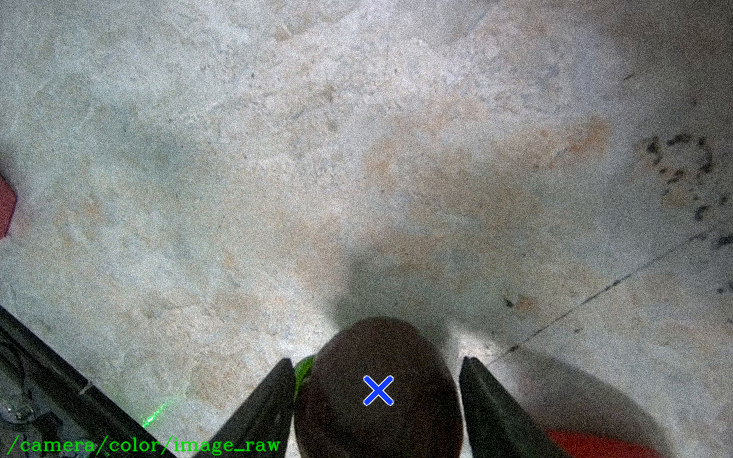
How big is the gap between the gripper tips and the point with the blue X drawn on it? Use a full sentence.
The gap from the gripper tips to the point with the blue X drawn on it is around 0.8in.
